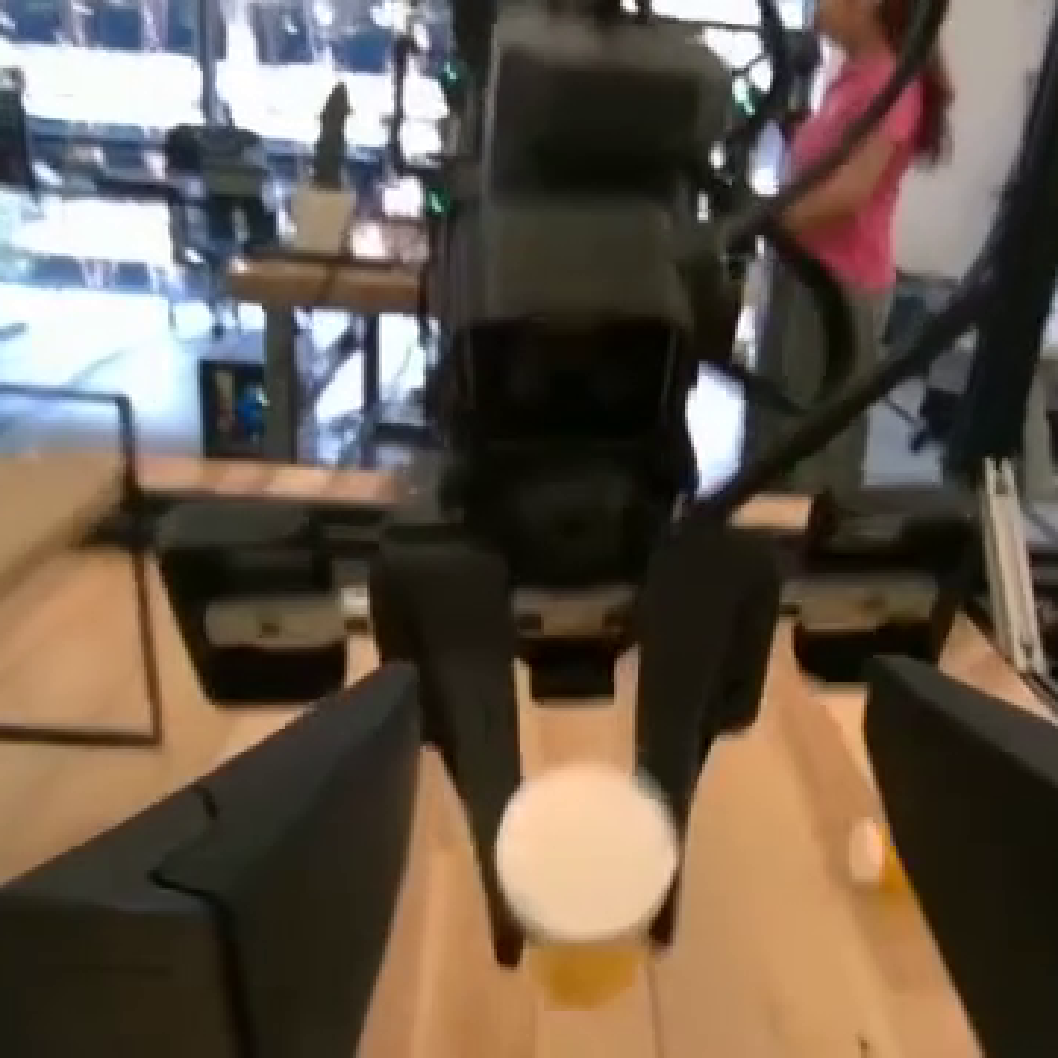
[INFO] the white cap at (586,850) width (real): 2.7 cm.
